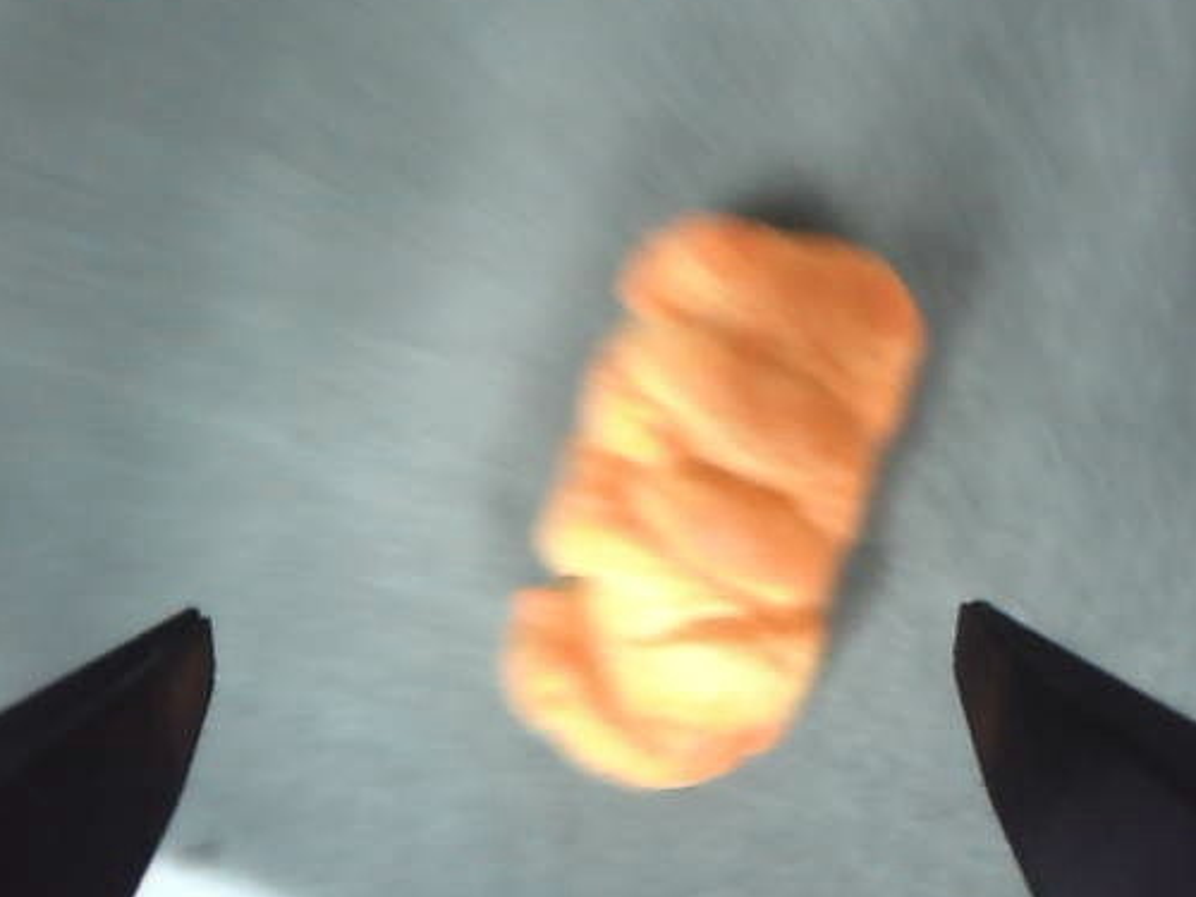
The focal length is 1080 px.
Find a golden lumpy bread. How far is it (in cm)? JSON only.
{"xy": [747, 395], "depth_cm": 20.0}
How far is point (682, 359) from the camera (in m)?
0.205
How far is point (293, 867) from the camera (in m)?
0.263
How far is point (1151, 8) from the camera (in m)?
0.217
